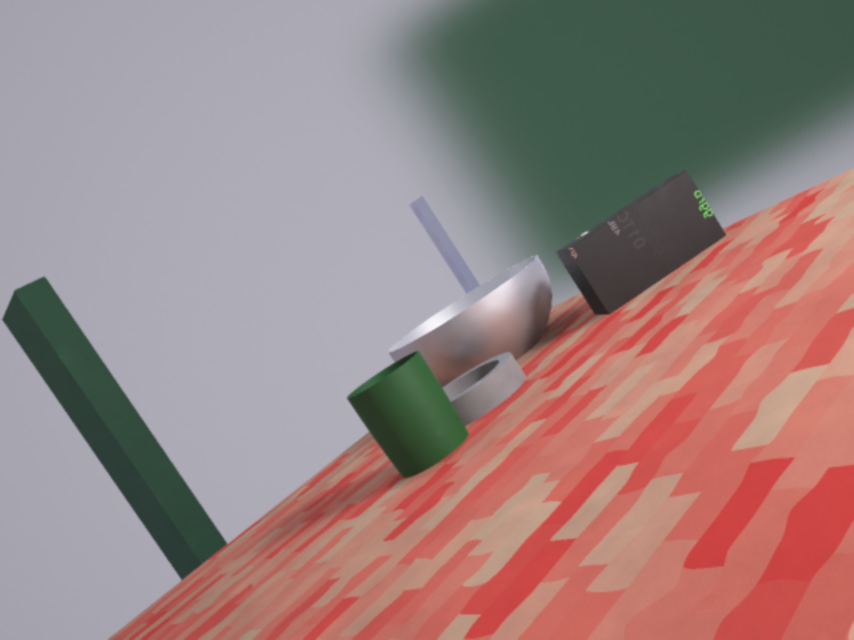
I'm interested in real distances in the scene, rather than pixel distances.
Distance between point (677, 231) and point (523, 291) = 15.3 centimetres
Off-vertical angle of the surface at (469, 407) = 0 deg
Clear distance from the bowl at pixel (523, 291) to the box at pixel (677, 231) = 3.5 centimetres
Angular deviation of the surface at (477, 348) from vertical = 26 deg
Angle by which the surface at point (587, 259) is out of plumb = 0 deg
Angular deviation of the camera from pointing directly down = 86 deg
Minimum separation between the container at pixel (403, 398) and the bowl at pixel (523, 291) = 11.3 centimetres
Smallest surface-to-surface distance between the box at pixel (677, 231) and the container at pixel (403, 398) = 18.6 centimetres
